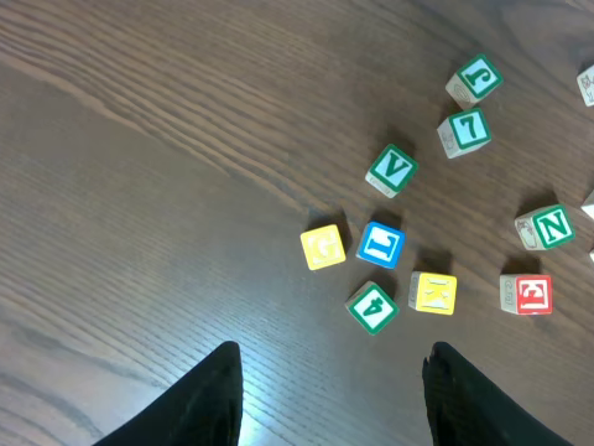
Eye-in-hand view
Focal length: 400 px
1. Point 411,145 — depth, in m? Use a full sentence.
Along the camera's viewing axis, point 411,145 is 0.350 metres out.
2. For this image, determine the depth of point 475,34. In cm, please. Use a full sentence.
The estimated depth of point 475,34 from the camera is 35.6 centimetres.
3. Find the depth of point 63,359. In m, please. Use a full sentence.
Along the camera's viewing axis, point 63,359 is 0.352 metres out.
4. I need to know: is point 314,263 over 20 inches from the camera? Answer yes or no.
No
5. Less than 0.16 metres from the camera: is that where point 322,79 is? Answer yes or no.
No
